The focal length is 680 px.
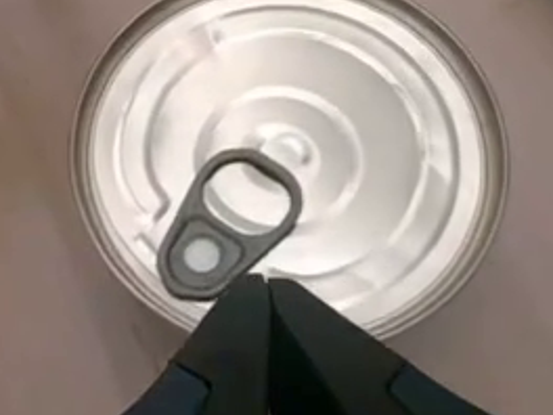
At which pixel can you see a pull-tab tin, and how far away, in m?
[290, 179], 0.146 m

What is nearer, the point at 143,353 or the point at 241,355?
the point at 241,355

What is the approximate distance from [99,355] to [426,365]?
80 mm

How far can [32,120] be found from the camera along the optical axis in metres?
0.18

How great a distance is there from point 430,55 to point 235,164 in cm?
4.9

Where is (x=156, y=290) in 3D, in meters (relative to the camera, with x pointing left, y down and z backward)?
(0.024, 0.017, -0.135)

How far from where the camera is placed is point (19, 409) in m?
0.16

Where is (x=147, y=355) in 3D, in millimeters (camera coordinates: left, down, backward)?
(32, 36, -164)

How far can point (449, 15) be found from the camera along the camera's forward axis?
0.21 meters

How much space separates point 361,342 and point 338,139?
0.240 ft

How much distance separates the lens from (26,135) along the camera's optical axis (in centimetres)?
18.3

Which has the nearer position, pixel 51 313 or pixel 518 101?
pixel 51 313

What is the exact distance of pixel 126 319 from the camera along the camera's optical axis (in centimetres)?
16.7

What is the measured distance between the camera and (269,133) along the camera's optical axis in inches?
5.85

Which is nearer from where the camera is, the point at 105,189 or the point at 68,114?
the point at 105,189

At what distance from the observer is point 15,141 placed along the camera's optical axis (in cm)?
18.2

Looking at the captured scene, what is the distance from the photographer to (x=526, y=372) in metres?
0.17

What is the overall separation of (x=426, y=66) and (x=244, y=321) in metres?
0.09
